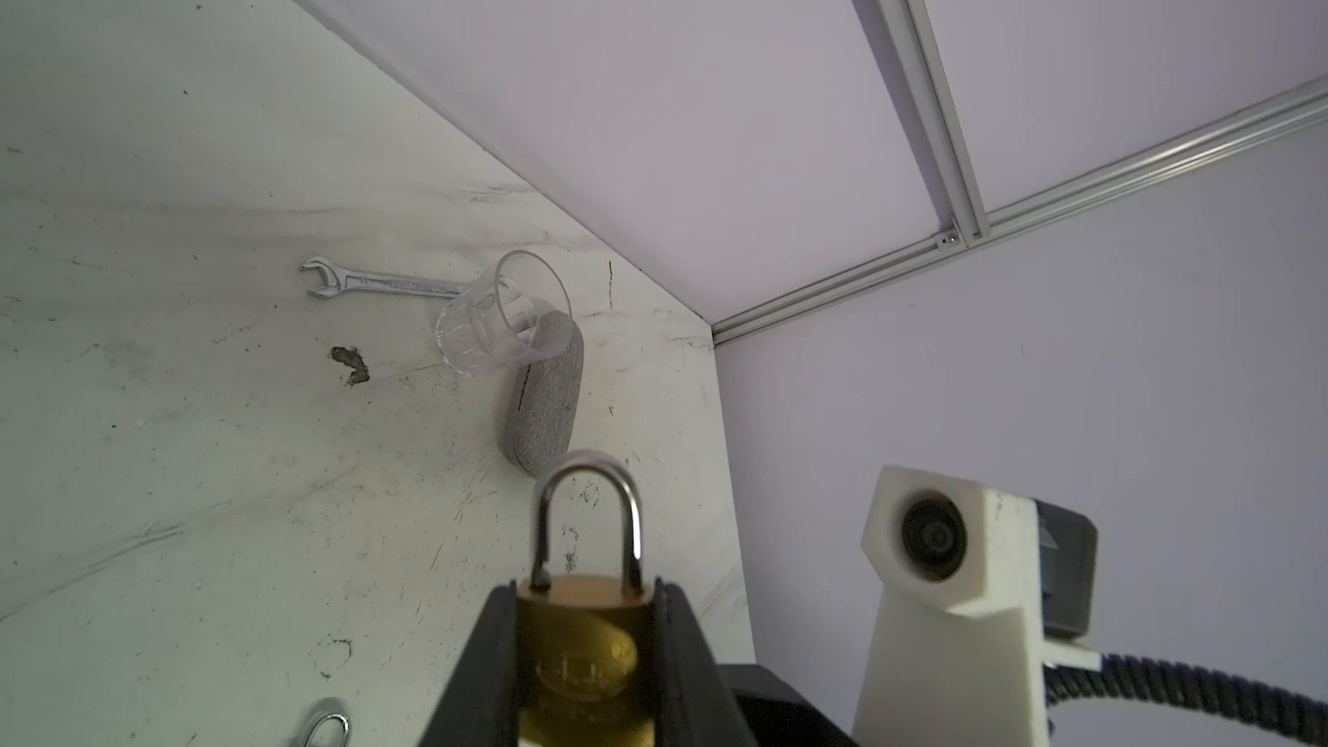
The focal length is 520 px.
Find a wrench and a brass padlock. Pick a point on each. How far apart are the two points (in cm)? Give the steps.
Wrench: pixel (338, 279), depth ~ 38.0 cm
Brass padlock: pixel (583, 636), depth ~ 7.8 cm
Offset across the image ~ 19.8 cm
Depth offset = 38.0 - 7.8 = 30.2 cm
Straight-line distance = sqrt(offset across the image**2 + depth offset**2) = sqrt(19.8**2 + 30.2**2) = 36.1 cm
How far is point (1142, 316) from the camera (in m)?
0.575
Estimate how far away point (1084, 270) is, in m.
0.620
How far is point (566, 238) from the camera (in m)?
0.630
